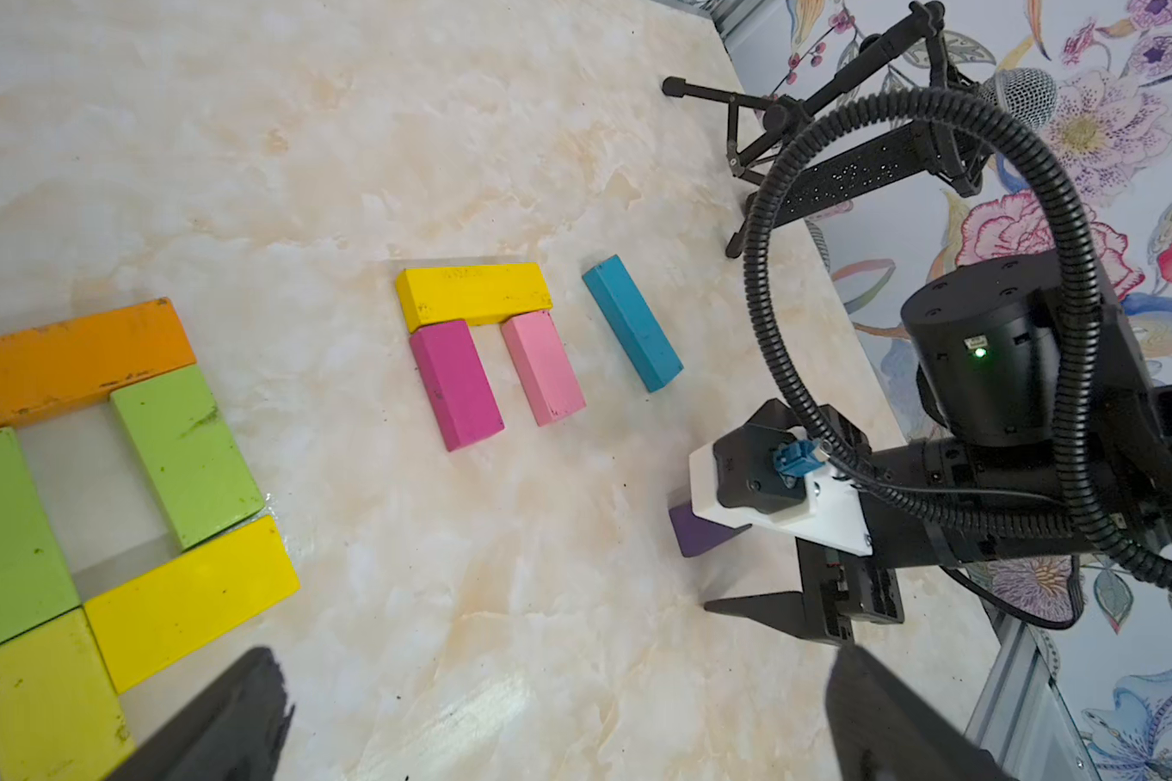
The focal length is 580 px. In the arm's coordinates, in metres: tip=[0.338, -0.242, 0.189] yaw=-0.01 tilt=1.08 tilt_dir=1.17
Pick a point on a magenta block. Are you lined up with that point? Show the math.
Magenta block: at (455, 383)
Spot straight below the gripper: (292, 683)
Gap right in the picture ~ 0.049 m
Gap up in the picture ~ 0.125 m
Picture right, in the arm's axes = (cos(yaw), sin(yaw)) = (cos(-0.01), sin(-0.01)) = (1.000, -0.010)
Picture up, in the arm's axes = (-sin(yaw), cos(yaw)) = (0.010, 1.000)
Move = gap right * picture right + gap up * picture up = 0.049 * (1.000, -0.010) + 0.125 * (0.010, 1.000) = (0.050, 0.125) m
Target = tip + move = (0.338, -0.242) + (0.050, 0.125) = (0.388, -0.117) m
Distance to move = sqrt(0.050**2 + 0.125**2) = 0.135 m
Lined up (within 0.02 m)? 0.135 >= 0.02, so no
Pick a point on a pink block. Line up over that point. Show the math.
Pink block: at (543, 368)
Spot straight below the gripper: (292, 683)
Gap right in the picture ~ 0.101 m
Gap up in the picture ~ 0.148 m
Picture right, in the arm's axes = (cos(yaw), sin(yaw)) = (cos(-0.01), sin(-0.01)) = (1.000, -0.010)
Picture up, in the arm's axes = (-sin(yaw), cos(yaw)) = (0.010, 1.000)
Move = gap right * picture right + gap up * picture up = 0.101 * (1.000, -0.010) + 0.148 * (0.010, 1.000) = (0.102, 0.147) m
Target = tip + move = (0.338, -0.242) + (0.102, 0.147) = (0.440, -0.095) m
Distance to move = sqrt(0.102**2 + 0.147**2) = 0.179 m
Already lined up (within 0.02 m)? 0.179 >= 0.02, so no
